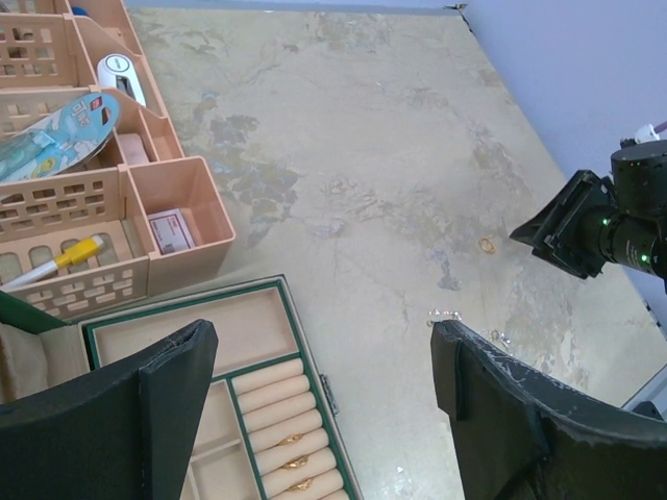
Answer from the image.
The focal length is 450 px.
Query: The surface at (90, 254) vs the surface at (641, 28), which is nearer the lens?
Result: the surface at (90, 254)
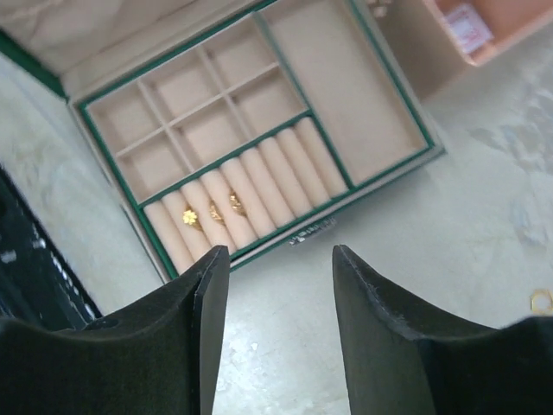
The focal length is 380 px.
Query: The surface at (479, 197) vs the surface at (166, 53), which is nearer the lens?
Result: the surface at (166, 53)
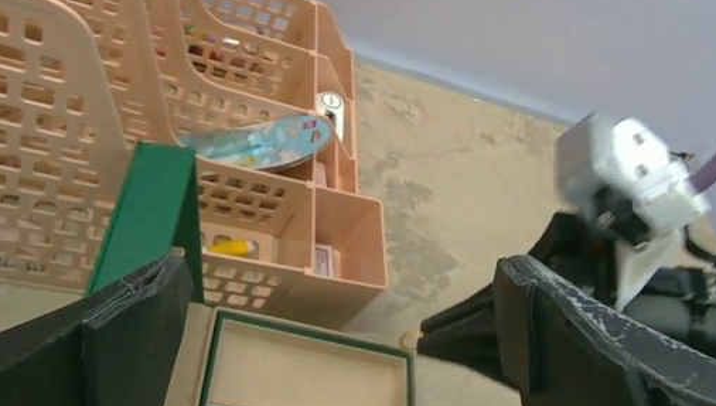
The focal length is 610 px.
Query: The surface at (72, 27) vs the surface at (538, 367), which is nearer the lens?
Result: the surface at (538, 367)
